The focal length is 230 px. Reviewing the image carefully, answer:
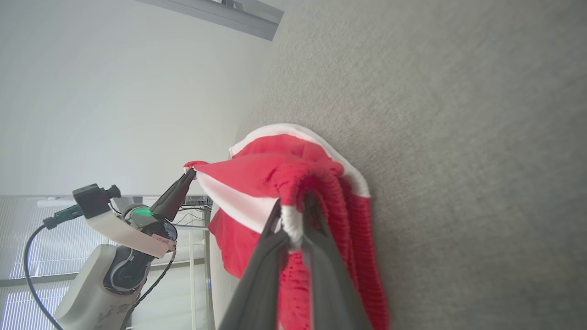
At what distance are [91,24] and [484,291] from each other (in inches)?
27.64

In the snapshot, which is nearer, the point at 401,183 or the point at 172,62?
the point at 401,183

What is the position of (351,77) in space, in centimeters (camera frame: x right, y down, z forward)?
(3.8, -6.8, 14.4)

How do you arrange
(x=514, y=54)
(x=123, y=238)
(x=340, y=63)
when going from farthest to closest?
1. (x=123, y=238)
2. (x=340, y=63)
3. (x=514, y=54)

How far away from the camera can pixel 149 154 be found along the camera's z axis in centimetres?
83.8

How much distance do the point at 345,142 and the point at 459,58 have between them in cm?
7.0

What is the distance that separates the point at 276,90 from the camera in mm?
270

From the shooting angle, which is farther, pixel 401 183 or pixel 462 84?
pixel 401 183

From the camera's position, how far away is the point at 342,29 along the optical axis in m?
0.16

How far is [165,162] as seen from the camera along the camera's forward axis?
895mm

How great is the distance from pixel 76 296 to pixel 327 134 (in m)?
0.33

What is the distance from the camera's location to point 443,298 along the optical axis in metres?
0.09

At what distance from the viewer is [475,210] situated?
0.08m

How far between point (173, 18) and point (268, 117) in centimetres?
37.8

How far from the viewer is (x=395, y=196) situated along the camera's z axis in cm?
11.1

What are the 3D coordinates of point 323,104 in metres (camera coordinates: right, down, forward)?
(0.023, -0.060, 0.171)

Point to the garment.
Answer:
(275,173)

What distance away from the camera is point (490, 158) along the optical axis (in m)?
0.08
